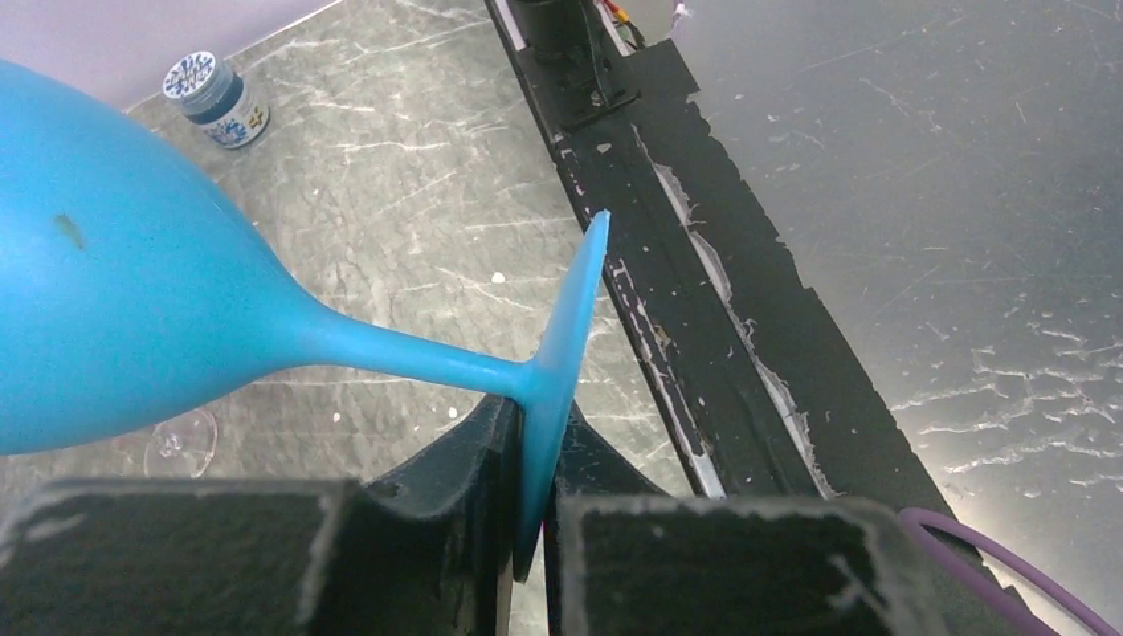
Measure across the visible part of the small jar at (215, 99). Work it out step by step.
Physical size ≈ 6.2 cm
Edge pixels: (193, 122), (239, 77)
Size in the image = √((239 - 193)² + (122 - 77)²) = 64 px
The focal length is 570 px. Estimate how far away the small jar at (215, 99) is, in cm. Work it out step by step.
Distance from the camera = focal length × physical size / size in the image = 570 × 6.2 / 64 = 55.2 cm
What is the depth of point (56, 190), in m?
0.094
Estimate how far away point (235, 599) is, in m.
0.030
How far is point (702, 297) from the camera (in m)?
0.384
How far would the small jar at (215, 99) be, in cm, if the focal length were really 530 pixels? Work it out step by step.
Distance from the camera = focal length × physical size / size in the image = 530 × 6.2 / 64 = 51.3 cm
